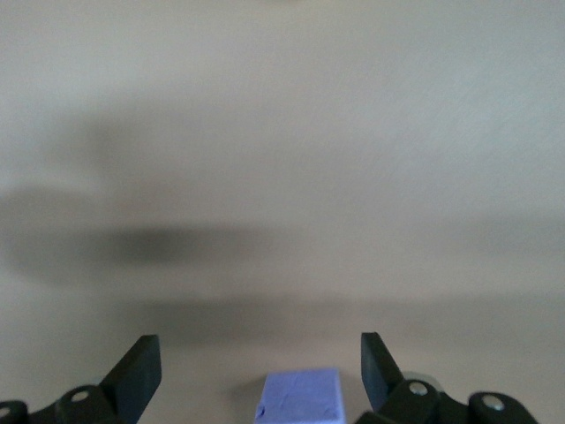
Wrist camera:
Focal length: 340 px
Would the gripper have to move left or right to meet the lilac block at column 305, row 397?
Answer:
right
tcp to the lilac block at column 305, row 397 along the approach axis, how far
Report lengths in cm. A rough figure will do.
Answer:
7
